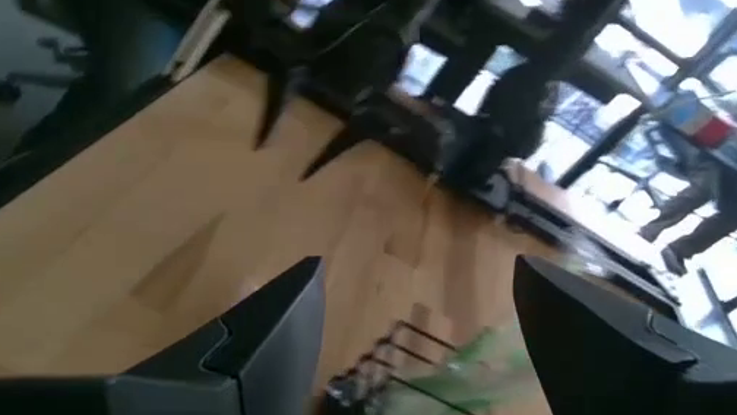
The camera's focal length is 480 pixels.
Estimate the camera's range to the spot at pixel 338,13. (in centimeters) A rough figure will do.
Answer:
Its depth is about 29 centimeters.
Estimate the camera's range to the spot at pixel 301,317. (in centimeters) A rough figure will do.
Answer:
Its depth is about 8 centimeters.
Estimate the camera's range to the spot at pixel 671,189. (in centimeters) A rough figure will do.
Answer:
Its depth is about 295 centimeters.
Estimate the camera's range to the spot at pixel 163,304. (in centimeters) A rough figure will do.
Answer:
Its depth is about 33 centimeters.
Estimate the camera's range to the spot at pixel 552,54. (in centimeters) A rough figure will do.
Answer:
Its depth is about 52 centimeters.
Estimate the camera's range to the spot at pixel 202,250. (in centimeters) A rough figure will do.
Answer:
Its depth is about 38 centimeters.
